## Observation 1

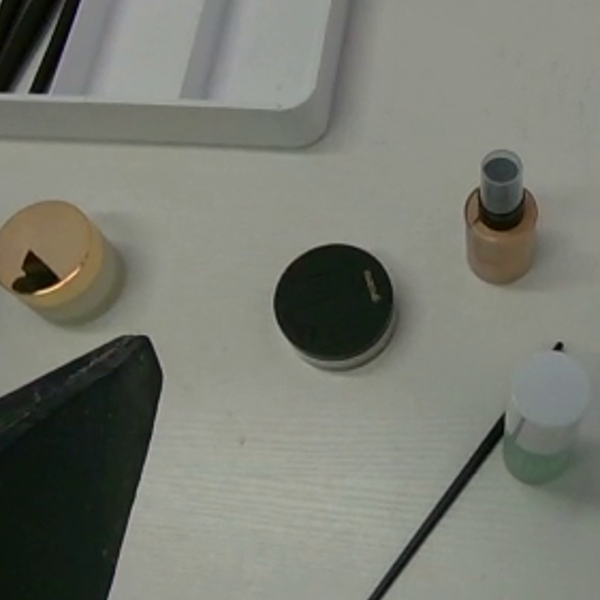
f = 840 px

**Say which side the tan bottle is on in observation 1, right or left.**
right

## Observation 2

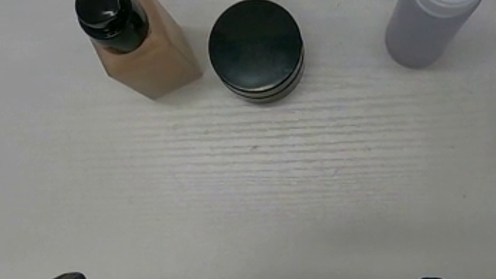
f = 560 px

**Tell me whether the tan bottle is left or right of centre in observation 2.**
left

